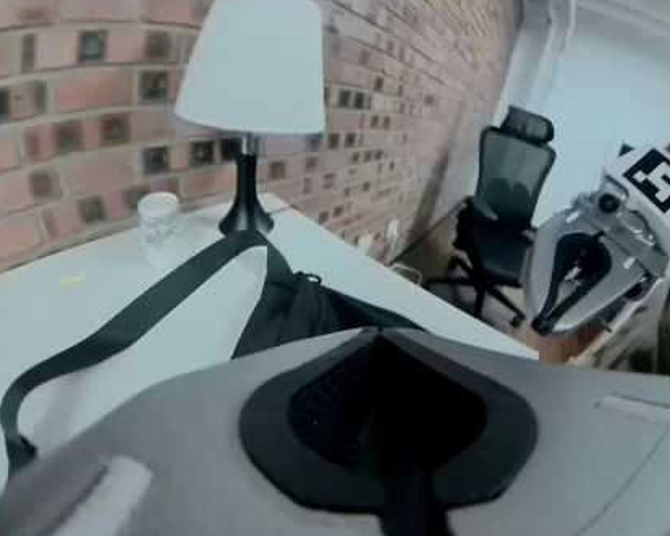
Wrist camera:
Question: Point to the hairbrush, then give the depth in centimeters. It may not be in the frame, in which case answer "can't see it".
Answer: can't see it

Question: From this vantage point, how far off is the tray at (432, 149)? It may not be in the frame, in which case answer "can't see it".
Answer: can't see it

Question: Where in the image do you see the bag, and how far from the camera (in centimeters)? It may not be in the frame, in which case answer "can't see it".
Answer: (282, 305), 28.1 centimetres

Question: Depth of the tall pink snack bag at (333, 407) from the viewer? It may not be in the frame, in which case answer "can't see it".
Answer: can't see it

